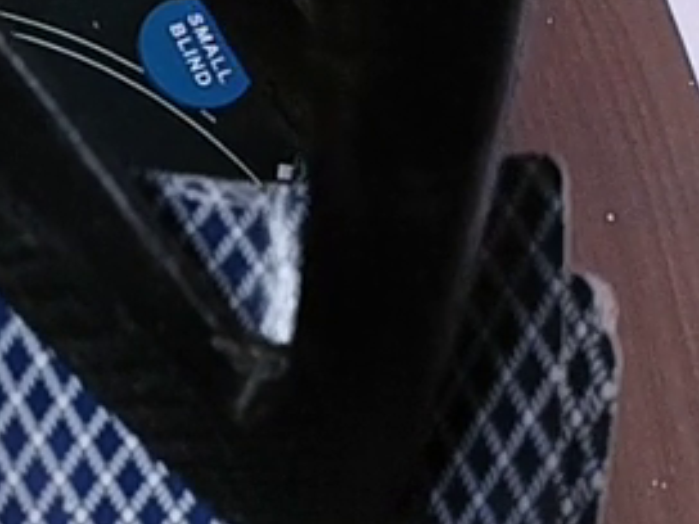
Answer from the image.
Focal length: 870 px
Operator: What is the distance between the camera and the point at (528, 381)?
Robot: I'd estimate 6.4 centimeters.
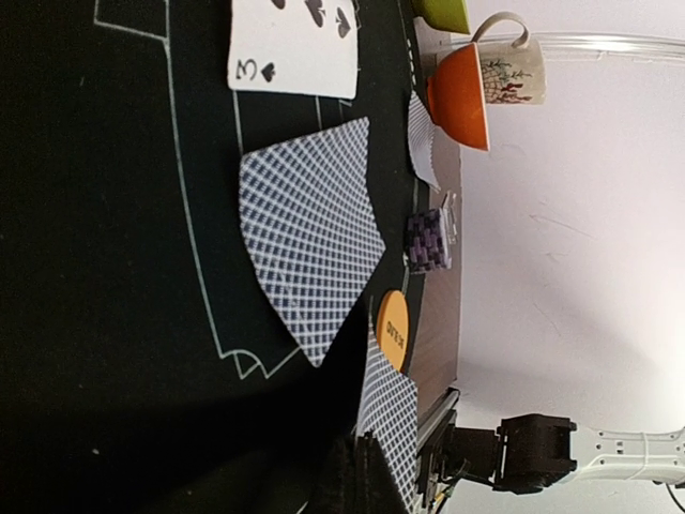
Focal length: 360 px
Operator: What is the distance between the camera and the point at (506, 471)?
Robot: I'd estimate 31.8 centimeters.
